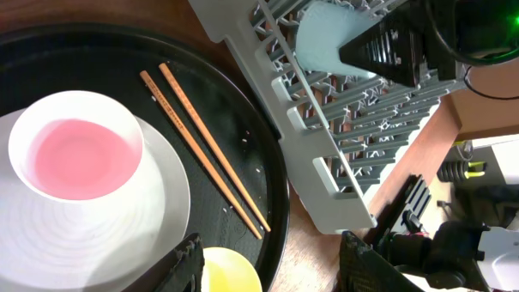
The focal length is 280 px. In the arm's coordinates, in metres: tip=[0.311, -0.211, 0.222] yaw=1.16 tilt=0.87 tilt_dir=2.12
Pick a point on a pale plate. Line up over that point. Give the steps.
Pale plate: pixel (79, 249)
Going straight down, the gripper lands at: (143, 220)
Offset right in the picture ≈ -0.051 m
Offset up in the picture ≈ -0.025 m
Picture right, in the arm's axes = (cos(yaw), sin(yaw)) = (cos(1.16), sin(1.16)) = (0.399, 0.917)
Picture up, in the arm's axes = (-sin(yaw), cos(yaw)) = (-0.917, 0.399)
Move = offset right × picture right + offset up × picture up = -0.051 × (0.399, 0.917) + (-0.025) × (-0.917, 0.399) = (0.003, -0.057) m
New position = tip + move = (0.311, -0.211) + (0.003, -0.057) = (0.314, -0.268) m
Length of the move = √(0.003² + (-0.057)²) = 0.057 m
Lined up before the move (within 0.02 m)? 0.057 ≥ 0.02, so no
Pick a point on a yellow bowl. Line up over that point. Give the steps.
Yellow bowl: pixel (232, 284)
Going straight down, the gripper lands at: (143, 220)
Offset right in the picture ≈ 0.095 m
Offset up in the picture ≈ -0.069 m
Picture right, in the arm's axes = (cos(yaw), sin(yaw)) = (cos(1.16), sin(1.16)) = (0.399, 0.917)
Picture up, in the arm's axes = (-sin(yaw), cos(yaw)) = (-0.917, 0.399)
Move = offset right × picture right + offset up × picture up = 0.095 × (0.399, 0.917) + (-0.069) × (-0.917, 0.399) = (0.101, 0.060) m
New position = tip + move = (0.311, -0.211) + (0.101, 0.060) = (0.412, -0.151) m
Length of the move = √(0.101² + 0.060²) = 0.117 m
Lined up before the move (within 0.02 m)? 0.117 ≥ 0.02, so no
